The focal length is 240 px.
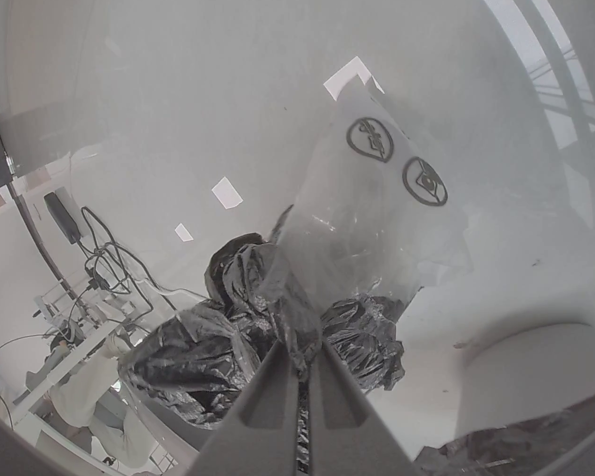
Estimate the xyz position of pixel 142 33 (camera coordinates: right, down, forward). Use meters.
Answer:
(-0.171, -0.216, 0.179)

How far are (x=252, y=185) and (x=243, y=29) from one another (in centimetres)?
13.9

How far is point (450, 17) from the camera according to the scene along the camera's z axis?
0.307 ft

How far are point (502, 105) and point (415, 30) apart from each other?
0.240ft

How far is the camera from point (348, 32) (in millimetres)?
124

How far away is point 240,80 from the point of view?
0.174 meters

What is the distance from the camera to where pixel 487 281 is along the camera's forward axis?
184 mm

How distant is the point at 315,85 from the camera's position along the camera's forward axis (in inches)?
6.05

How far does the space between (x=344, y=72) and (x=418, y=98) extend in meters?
0.053

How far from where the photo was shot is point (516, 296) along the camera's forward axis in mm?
182

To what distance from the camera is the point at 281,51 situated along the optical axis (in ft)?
0.485

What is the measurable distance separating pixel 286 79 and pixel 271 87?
1.5 cm

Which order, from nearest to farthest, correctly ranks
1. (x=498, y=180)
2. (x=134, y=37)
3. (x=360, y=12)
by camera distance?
1. (x=360, y=12)
2. (x=498, y=180)
3. (x=134, y=37)

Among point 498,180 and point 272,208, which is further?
point 272,208

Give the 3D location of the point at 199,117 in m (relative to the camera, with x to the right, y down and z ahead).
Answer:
(-0.098, -0.118, 0.212)

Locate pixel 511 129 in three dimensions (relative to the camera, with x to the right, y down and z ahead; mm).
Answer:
(141, -67, 116)

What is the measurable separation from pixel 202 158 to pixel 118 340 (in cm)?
121.1

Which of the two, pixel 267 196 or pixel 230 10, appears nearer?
pixel 230 10

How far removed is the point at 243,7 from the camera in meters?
0.136

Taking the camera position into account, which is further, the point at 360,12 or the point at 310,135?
the point at 310,135

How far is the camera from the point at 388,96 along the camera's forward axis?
13.9 centimetres

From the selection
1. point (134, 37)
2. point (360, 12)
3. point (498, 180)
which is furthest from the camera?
point (134, 37)

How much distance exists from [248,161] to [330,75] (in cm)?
10.8
